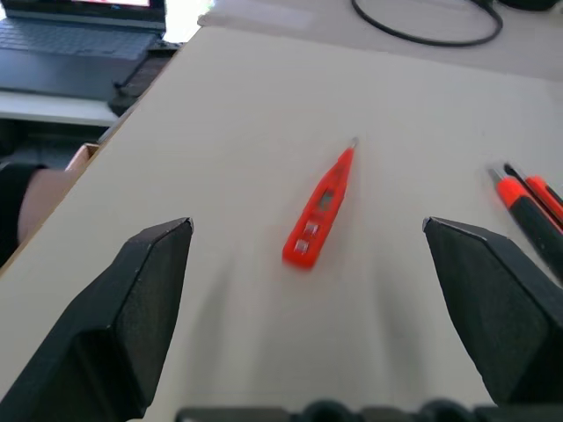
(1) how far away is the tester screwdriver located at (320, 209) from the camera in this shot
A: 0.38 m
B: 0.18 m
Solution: B
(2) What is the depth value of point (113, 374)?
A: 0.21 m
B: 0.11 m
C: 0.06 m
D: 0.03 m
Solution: C
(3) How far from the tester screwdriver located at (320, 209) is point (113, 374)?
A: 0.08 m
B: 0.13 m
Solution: B
